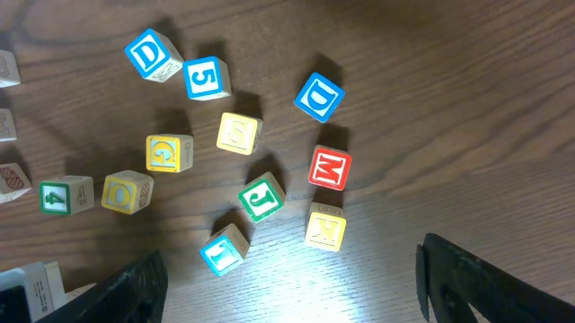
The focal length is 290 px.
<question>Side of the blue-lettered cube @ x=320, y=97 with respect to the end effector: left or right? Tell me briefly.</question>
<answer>My answer: right.</answer>
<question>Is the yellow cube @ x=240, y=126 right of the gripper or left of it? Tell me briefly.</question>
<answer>Pretty sure it's left.</answer>
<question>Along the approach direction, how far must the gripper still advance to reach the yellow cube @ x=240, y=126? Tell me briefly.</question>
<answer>Something like 15.8 cm.</answer>
